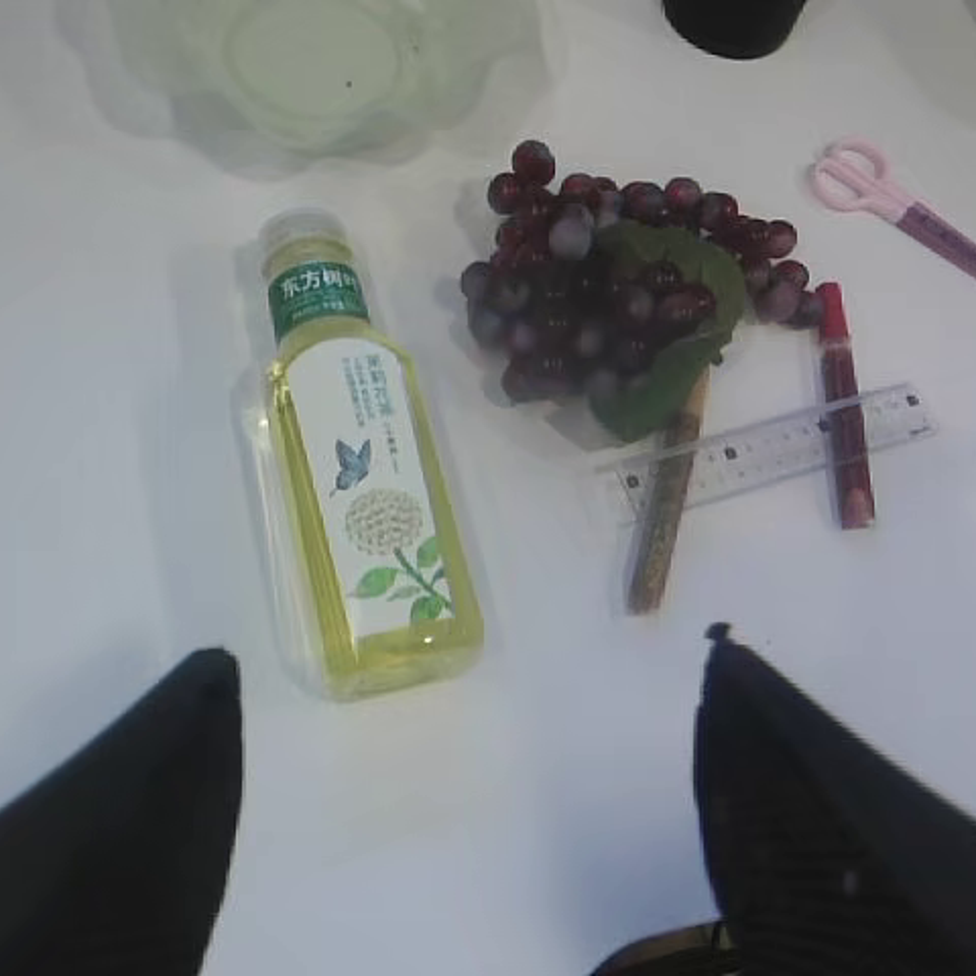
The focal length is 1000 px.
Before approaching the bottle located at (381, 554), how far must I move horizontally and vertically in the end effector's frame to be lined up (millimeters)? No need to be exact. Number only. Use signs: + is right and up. [-29, -88]
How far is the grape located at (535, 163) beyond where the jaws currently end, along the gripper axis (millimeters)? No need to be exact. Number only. 370
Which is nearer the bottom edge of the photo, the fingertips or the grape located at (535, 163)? the fingertips
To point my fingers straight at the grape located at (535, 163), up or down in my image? up
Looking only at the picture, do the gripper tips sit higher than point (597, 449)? no
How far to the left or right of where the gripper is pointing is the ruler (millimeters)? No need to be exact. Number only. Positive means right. 134
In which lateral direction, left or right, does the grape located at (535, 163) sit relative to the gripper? right
